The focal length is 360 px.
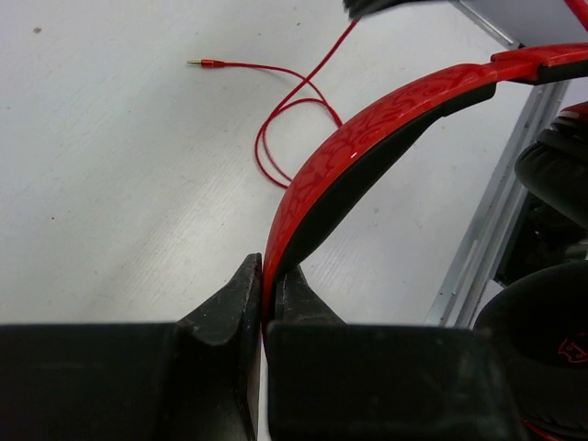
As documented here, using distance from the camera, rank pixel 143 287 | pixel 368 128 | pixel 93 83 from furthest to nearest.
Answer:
pixel 93 83 > pixel 143 287 > pixel 368 128

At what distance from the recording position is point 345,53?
427mm

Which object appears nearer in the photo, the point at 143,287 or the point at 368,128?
the point at 368,128

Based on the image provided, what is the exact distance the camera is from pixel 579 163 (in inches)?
4.33

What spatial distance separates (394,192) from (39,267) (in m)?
0.350

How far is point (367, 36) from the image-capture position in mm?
442

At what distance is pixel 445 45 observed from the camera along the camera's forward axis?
0.473m

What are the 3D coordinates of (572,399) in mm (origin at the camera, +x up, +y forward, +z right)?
(-65, 132, 106)

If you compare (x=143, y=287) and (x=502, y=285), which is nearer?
(x=143, y=287)

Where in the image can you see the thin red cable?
[287,99]

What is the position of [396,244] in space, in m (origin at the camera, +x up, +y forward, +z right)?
(-0.023, 0.389, 0.118)

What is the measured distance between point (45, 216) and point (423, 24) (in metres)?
0.493

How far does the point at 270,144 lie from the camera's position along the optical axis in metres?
0.375

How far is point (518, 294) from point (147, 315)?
274 mm

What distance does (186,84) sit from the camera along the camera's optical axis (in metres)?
0.365

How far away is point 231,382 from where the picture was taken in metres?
0.063

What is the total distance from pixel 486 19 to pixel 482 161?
23.7 centimetres

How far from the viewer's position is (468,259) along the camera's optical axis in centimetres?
40.9
